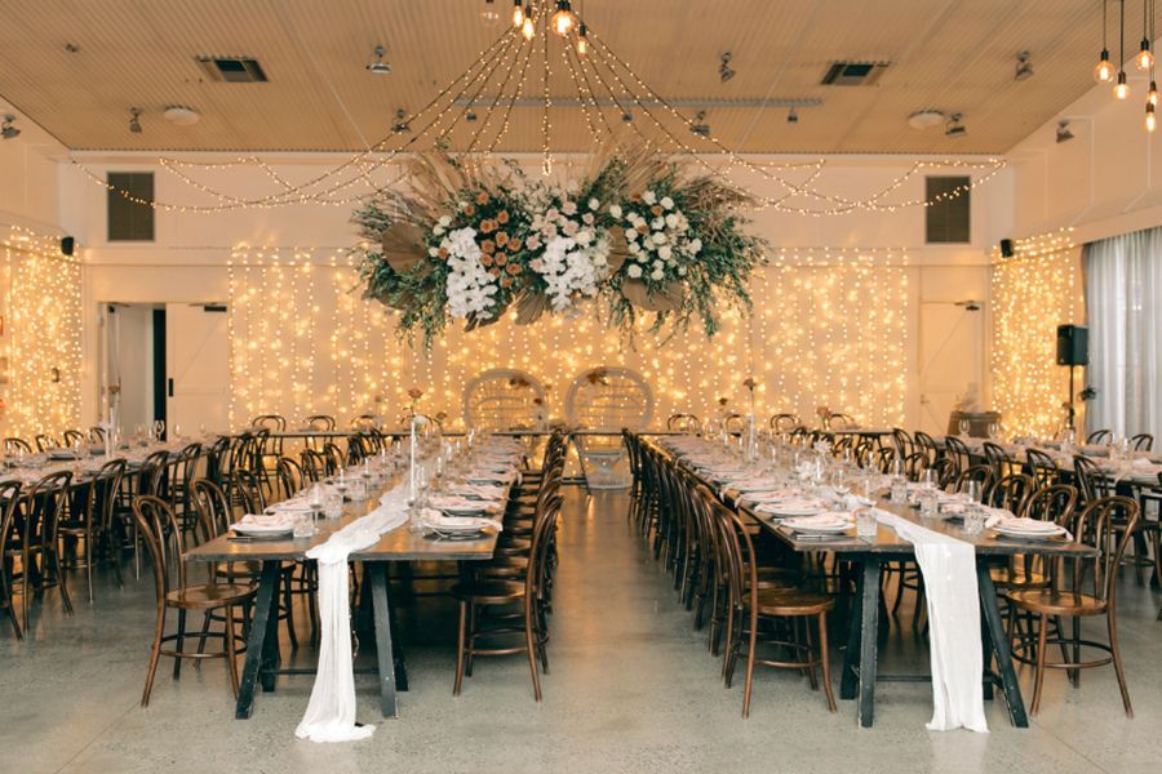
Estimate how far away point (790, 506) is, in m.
5.477
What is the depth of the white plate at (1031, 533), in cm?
463.7
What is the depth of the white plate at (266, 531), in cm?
474.2
